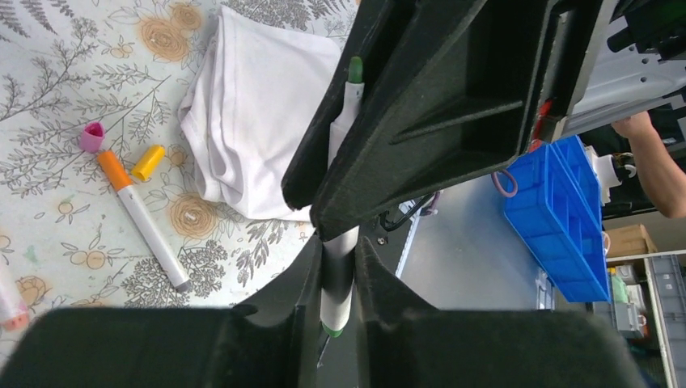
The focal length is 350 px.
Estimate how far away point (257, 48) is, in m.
0.352
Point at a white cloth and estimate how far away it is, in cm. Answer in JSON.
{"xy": [251, 101], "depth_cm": 34.3}
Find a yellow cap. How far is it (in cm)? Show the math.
Location: (149, 162)
Edge pixels: (137, 178), (159, 145)
Size in pixels = sqrt((159 - 137)^2 + (178 - 145)^2) = 40 px
Physical size ≈ 3.2 cm
Distance from the camera = focal length * physical size / size in pixels = 350 * 3.2 / 40 = 28.0 cm
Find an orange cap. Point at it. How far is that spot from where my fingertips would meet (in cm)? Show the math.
Where the fingertips would meet: pixel (338, 243), depth ≈ 14.9 cm
Orange cap: pixel (107, 161), depth ≈ 26.2 cm
Forward = object depth - fingertip depth = 26.2 - 14.9 = 11.3 cm
Right of the fingertips ≈ -17.7 cm
Down from the fingertips ≈ -4.7 cm
Distance = sqrt(forward^2 + right^2 + down^2) = sqrt(11.3^2 + (-17.7)^2 + (-4.7)^2) = 21.5 cm
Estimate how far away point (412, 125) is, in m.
0.110
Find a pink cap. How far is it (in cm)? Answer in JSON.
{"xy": [94, 132], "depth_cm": 24.8}
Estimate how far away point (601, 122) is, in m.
0.636
